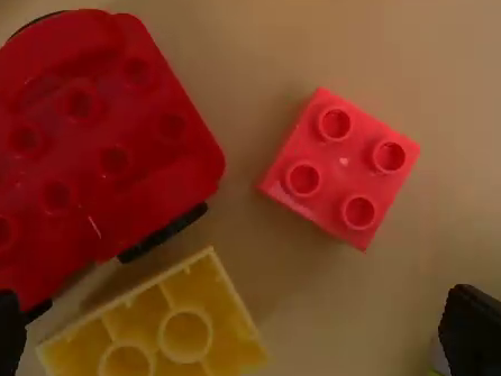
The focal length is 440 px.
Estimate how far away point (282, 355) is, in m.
0.13
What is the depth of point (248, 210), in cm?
13.4
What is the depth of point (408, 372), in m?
0.13
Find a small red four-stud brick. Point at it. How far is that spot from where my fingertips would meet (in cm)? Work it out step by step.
Where the fingertips would meet: at (234, 312), depth: about 9.5 cm
Small red four-stud brick: at (340, 167), depth: about 11.5 cm
Forward = object depth - fingertip depth = 11.5 - 9.5 = 2.0 cm
Right of the fingertips: about 2.8 cm
Down from the fingertips: about -3.1 cm
Distance = sqrt(forward^2 + right^2 + down^2) = sqrt(2.0^2 + 2.8^2 + (-3.1)^2) = 4.6 cm
